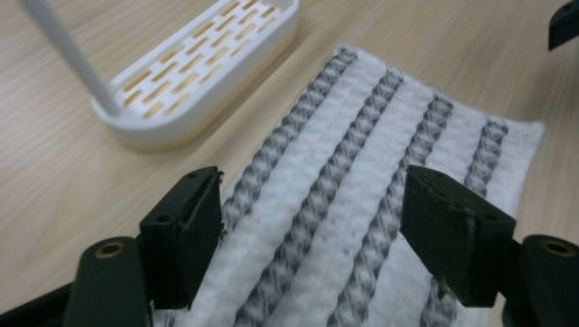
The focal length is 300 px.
Give the depth of the striped cloth near column 342, row 205 relative to the camera. Round it.
=> About 6 inches.
In three-dimensional space, how far apart are the point at column 144, row 57 and the point at column 377, row 176? Round it.
=> About 7 inches.
